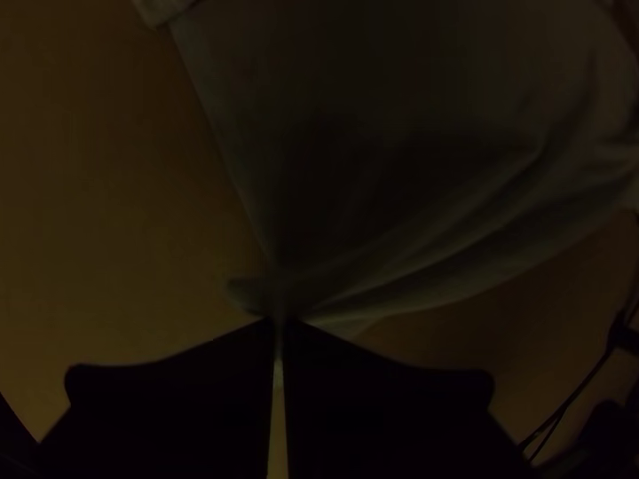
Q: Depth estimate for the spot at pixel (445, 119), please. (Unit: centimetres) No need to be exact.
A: around 14cm
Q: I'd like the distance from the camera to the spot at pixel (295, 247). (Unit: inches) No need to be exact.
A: around 5in
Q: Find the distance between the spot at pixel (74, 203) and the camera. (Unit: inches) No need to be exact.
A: around 5in
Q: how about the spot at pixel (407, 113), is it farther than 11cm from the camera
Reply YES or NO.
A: YES
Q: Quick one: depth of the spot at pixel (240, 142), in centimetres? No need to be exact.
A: around 14cm
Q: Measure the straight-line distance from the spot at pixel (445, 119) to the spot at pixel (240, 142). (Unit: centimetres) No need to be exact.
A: around 10cm
